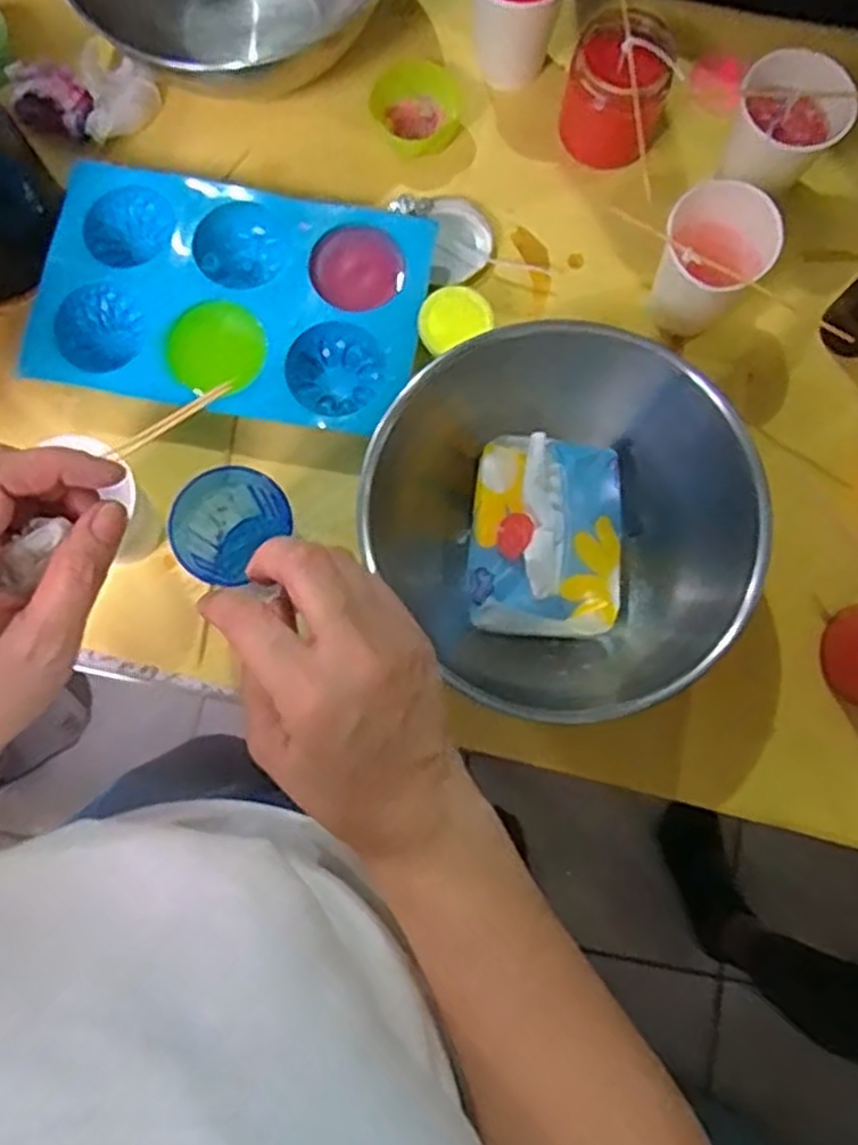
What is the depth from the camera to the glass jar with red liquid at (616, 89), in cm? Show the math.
Edge pixels: (635, 8), (597, 170)
True size across the line of sight ≈ 11.6 cm
Size in pixels = √((635 − 597)² + (170 − 8)²) = 166 px
Focal length ≈ 830 px
Distance = focal length × true size / size in pixels = 830 × 11.6 / 166 = 58.0 cm
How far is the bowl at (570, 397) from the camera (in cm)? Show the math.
Edge pixels: (355, 521), (772, 521)
True size across the line of sight ≈ 26.2 cm
Size in pixels = 772 − 355 = 417 px
Distance = focal length × true size / size in pixels = 830 × 26.2 / 417 = 52.1 cm
